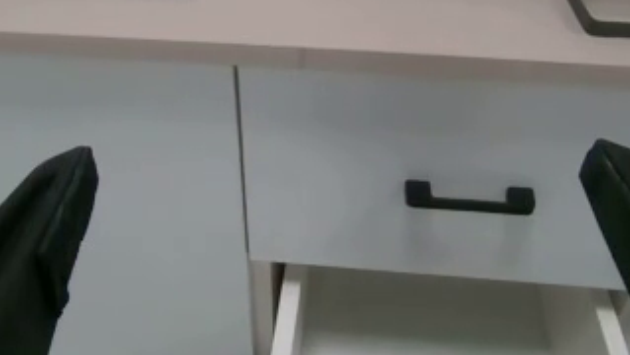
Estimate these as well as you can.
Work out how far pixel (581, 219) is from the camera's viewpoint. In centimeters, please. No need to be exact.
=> The camera is 53 centimeters from pixel (581, 219).
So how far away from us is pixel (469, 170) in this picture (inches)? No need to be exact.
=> 20 inches.
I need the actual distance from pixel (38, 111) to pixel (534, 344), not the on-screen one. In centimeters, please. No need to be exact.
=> Just about 57 centimeters.
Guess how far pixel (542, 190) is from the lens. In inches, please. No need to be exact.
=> It's roughly 20 inches from the lens.
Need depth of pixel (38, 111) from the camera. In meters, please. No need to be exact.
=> It's about 0.50 meters away.
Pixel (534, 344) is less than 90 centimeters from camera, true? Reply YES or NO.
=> YES
